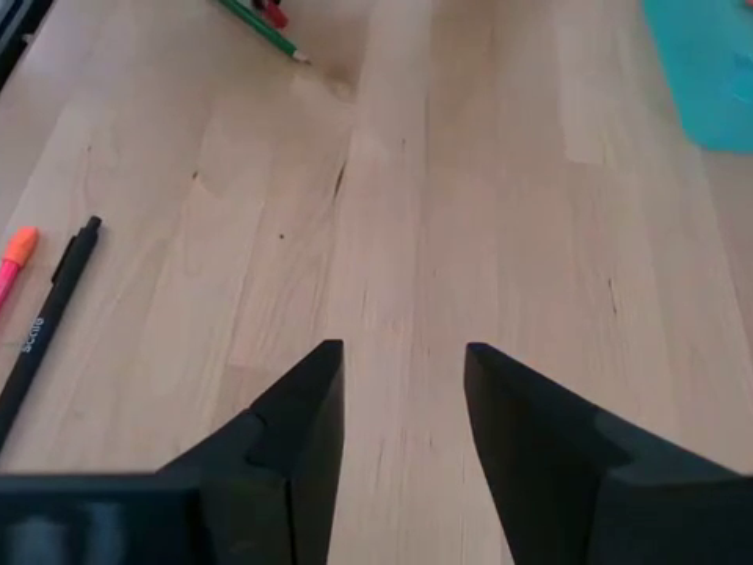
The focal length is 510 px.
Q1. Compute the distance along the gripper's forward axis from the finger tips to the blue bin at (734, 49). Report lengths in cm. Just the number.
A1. 23.3

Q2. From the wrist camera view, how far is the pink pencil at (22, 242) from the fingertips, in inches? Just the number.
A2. 10.2

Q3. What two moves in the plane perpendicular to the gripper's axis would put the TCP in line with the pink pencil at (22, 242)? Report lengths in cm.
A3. left by 19.4, down by 2.2

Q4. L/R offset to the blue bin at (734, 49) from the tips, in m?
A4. right by 0.215

